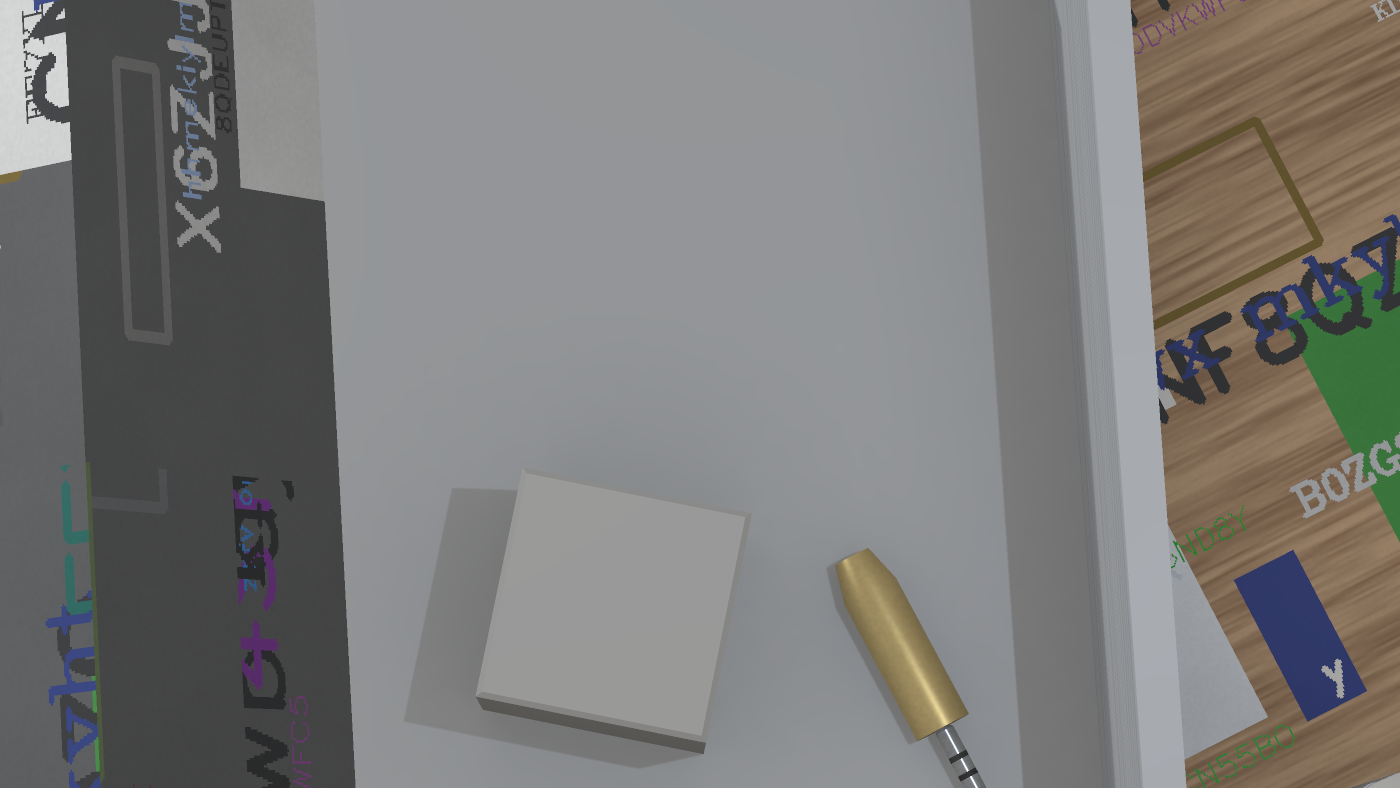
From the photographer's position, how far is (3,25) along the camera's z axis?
75.6 centimetres

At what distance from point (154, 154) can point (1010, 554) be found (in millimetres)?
205

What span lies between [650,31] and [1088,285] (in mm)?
99

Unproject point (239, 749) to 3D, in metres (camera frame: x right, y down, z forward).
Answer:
(-0.069, 0.053, 0.760)

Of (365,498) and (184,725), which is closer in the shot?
(184,725)

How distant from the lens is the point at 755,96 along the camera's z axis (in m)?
0.910

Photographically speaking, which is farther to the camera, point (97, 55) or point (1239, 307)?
point (1239, 307)

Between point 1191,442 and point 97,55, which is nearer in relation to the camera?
point 97,55

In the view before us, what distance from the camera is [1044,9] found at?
2.992ft

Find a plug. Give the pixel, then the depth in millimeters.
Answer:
[905, 657], 887 millimeters

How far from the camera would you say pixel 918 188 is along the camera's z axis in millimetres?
908

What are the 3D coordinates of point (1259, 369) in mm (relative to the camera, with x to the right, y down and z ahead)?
(100, -4, 908)

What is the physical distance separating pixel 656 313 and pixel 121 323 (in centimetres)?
17.3

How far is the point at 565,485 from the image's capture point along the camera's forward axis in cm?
86.1

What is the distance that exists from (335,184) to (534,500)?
0.267ft

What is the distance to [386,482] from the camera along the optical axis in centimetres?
90.1

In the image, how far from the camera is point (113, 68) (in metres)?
0.756

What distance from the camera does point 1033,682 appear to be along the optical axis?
0.897m
